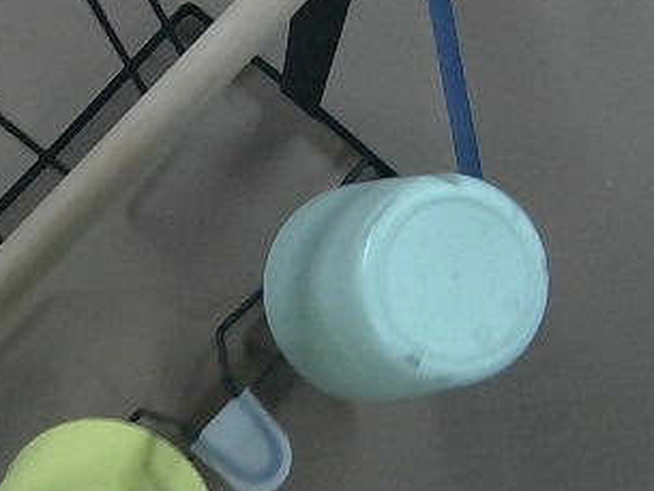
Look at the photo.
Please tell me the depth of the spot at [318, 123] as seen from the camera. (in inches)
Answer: Roughly 16.3 in.
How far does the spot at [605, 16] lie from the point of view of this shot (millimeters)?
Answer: Its depth is about 426 mm.
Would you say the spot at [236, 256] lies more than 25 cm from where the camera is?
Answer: Yes.
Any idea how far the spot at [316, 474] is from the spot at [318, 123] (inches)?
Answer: roughly 5.6 in
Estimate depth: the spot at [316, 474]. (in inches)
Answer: Maybe 15.4 in.
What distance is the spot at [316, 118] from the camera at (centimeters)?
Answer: It's 41.3 cm away.
